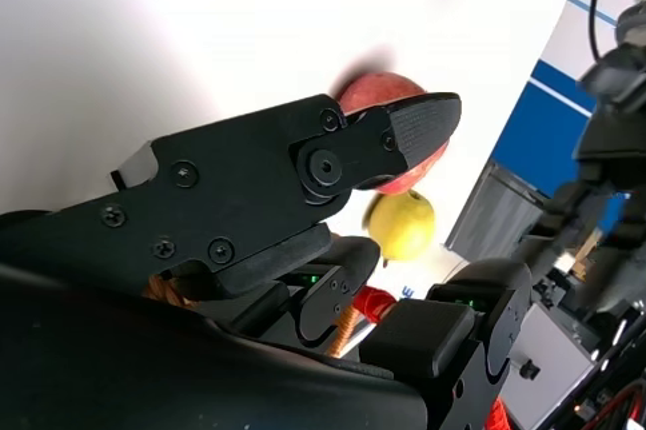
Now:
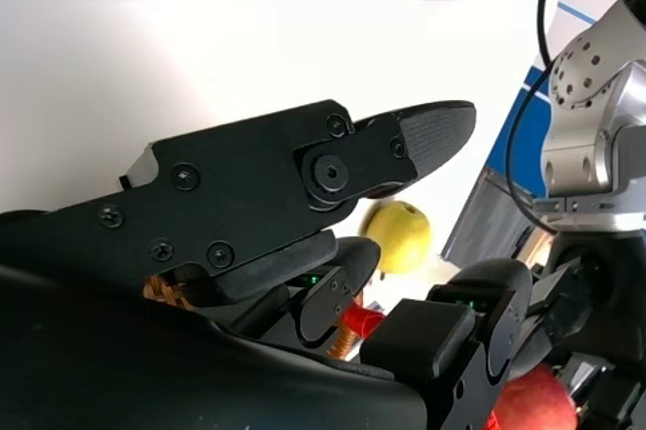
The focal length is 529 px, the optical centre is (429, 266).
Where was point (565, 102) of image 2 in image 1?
moved
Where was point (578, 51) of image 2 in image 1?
moved
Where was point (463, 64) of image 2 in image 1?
[472, 52]
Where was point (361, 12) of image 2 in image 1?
out of view
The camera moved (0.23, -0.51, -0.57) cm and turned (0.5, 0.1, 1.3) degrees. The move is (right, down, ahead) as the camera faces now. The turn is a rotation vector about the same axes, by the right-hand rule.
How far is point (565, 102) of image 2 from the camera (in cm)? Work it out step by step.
Same point in image 1: it moved, so can't triangulate
Estimated depth ≈ 31.4 cm
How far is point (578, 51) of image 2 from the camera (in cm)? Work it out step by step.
Same point in image 1: it moved, so can't triangulate
Estimated depth ≈ 30.6 cm
